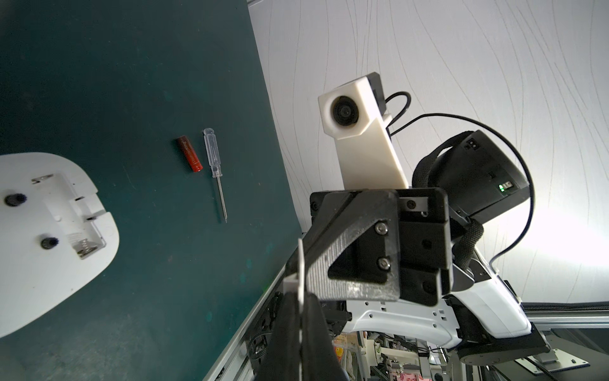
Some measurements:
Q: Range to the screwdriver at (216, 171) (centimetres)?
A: 33.8 centimetres
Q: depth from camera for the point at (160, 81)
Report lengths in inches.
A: 10.9 inches
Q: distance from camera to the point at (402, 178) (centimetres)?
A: 14.4 centimetres
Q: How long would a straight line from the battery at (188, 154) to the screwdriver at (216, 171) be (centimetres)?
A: 5.6 centimetres
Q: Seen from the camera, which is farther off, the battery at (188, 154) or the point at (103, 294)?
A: the battery at (188, 154)
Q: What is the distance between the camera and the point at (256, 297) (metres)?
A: 0.384 metres
